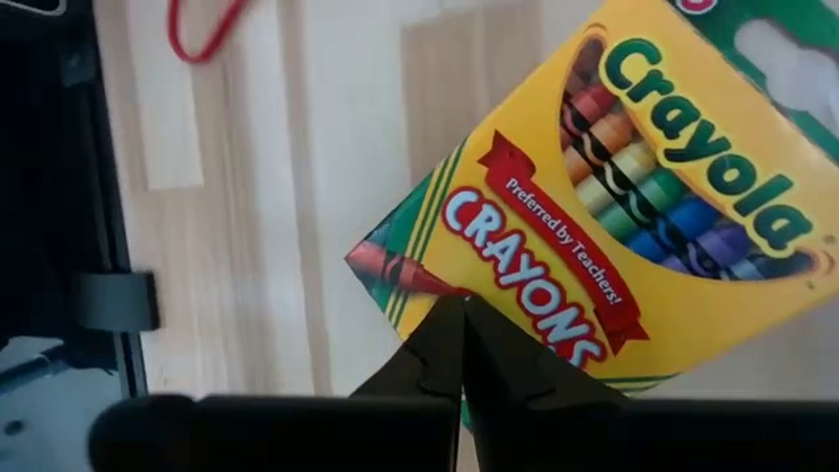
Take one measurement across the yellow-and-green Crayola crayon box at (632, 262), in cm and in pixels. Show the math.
Physical size ≈ 7.1 cm
Edges: (488, 117), (720, 351)
Size in the image = √((720 - 488)² + (351 - 117)²) = 330 px
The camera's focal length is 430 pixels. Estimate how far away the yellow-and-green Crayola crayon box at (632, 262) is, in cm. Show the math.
Depth = focal length · physical size / size in the image = 430 · 7.1 / 330 = 9.3 cm
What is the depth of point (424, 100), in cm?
12.8
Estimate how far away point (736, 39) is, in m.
0.08
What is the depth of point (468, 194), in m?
0.10
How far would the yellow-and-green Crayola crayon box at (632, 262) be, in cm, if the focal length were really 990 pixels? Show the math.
Depth = focal length · physical size / size in the image = 990 · 7.1 / 330 = 21.3 cm
